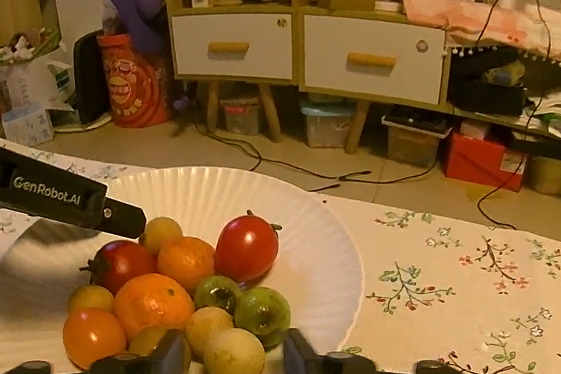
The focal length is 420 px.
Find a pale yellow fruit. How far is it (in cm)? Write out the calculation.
Position in the image: (234, 354)
Endpoints: (205, 352), (265, 361)
Size in the image = √((265 − 205)² + (361 − 352)²) = 61 px
Actual size ≈ 2.6 cm
Depth = focal length × actual size ÷ size in the image = 420 × 2.6 ÷ 61 = 17.9 cm
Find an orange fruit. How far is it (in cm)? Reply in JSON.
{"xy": [153, 299], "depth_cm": 20.1}
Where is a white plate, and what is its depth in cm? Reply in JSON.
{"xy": [318, 269], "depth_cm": 22.7}
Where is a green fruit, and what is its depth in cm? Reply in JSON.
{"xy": [262, 309], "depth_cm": 18.2}
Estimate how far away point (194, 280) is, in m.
0.231
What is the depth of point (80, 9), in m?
1.492
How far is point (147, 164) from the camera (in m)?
1.176
